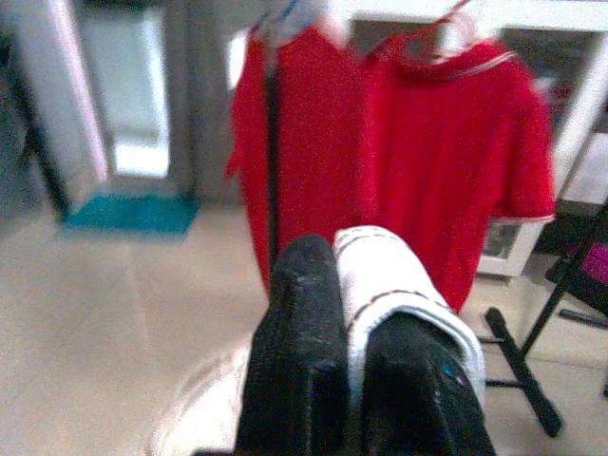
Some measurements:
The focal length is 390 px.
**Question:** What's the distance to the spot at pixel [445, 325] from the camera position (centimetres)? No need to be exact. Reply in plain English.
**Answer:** The z-distance from the camera to the spot at pixel [445, 325] is 6 cm.

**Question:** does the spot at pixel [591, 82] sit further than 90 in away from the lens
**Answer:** No

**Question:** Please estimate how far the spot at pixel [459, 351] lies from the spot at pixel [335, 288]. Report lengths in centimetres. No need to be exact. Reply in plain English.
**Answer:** The vector from the spot at pixel [459, 351] to the spot at pixel [335, 288] has a length of 2 cm.

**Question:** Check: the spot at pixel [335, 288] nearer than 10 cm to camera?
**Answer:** Yes

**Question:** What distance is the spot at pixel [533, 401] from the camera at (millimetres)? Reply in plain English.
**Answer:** Seen from the camera, the spot at pixel [533, 401] lies at a depth of 916 mm.

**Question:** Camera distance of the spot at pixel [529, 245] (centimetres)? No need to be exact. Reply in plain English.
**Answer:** The estimated depth of the spot at pixel [529, 245] from the camera is 115 cm.

